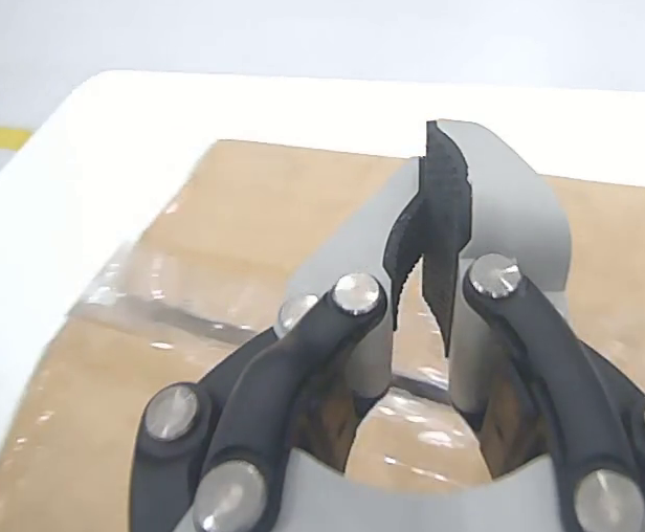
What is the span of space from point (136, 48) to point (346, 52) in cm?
87.3

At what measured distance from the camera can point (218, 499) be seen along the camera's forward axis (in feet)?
0.216

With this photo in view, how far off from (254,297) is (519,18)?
4.844 ft

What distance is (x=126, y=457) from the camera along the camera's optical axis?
9.91 inches

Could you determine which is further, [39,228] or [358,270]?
[39,228]

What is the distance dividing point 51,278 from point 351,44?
126.2cm

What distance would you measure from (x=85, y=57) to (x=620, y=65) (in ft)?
6.350

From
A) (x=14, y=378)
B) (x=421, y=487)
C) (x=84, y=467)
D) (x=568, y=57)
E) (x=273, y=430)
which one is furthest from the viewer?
(x=568, y=57)

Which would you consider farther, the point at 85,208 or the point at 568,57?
the point at 568,57

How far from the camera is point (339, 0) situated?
170.4cm

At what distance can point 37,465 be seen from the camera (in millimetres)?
268

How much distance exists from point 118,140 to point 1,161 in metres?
1.423

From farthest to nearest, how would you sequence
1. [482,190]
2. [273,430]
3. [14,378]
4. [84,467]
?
[14,378], [84,467], [482,190], [273,430]

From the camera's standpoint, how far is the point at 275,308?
258 millimetres

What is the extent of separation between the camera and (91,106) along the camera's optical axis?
2.396ft

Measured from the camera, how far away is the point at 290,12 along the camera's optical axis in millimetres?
1764

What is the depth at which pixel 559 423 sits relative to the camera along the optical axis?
0.067m

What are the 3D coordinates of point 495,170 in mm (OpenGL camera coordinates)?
(33, 19, -96)

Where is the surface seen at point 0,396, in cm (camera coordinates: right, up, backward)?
(-28.6, -11.2, -53.6)

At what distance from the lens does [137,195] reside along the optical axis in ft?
1.989

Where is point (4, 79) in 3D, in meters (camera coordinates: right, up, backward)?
(-1.264, 0.743, -2.131)

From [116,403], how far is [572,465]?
23.7 cm

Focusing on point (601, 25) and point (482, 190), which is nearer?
point (482, 190)
